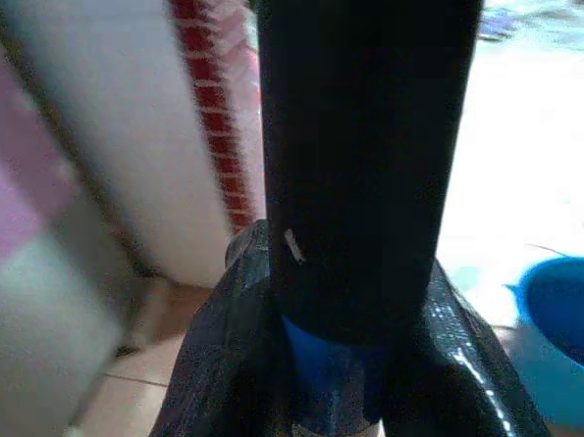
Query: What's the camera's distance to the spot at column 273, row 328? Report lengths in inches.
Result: 2.4 in
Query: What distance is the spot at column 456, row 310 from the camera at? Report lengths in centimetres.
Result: 6.4 cm
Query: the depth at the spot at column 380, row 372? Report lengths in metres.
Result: 0.065 m
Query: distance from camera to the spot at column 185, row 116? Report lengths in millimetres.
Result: 755 mm
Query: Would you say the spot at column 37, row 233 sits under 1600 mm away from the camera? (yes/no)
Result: yes
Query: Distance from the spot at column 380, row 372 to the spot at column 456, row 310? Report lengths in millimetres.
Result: 16 mm
